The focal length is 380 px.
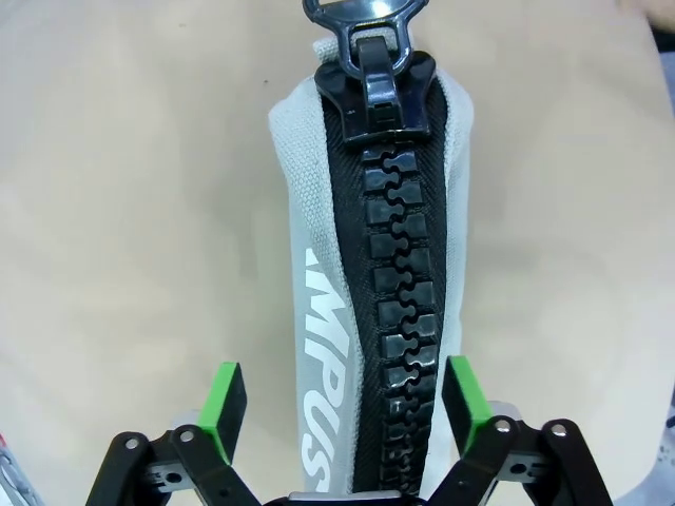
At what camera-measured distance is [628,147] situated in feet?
0.507

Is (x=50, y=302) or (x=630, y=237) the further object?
(x=50, y=302)

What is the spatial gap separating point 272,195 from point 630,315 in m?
0.209

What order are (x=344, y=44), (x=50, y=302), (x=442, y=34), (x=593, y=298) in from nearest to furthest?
(x=344, y=44) < (x=442, y=34) < (x=593, y=298) < (x=50, y=302)

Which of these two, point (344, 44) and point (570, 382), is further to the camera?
point (570, 382)

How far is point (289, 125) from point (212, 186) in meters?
0.087

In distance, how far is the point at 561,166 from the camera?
0.162m

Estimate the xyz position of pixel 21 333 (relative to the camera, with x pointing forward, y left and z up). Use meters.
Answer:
(0.216, 0.240, -0.056)

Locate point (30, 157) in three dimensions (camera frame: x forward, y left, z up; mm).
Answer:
(185, 200, 67)

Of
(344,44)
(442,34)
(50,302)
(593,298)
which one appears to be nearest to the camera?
(344,44)

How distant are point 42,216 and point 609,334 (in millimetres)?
351

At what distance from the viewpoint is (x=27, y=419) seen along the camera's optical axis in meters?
0.237

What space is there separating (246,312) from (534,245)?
0.489ft

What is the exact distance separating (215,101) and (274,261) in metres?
0.085

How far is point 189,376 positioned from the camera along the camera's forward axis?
0.674 ft

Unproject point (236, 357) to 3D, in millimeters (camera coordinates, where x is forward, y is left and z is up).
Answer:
(199, 55, -53)

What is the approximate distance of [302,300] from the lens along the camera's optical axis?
171 mm

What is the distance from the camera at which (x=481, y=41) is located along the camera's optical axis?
6.00 inches

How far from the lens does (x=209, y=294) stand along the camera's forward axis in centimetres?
19.3

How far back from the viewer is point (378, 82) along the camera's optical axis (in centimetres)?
9.7

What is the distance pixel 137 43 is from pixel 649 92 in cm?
28.2

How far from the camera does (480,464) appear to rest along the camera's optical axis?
80mm
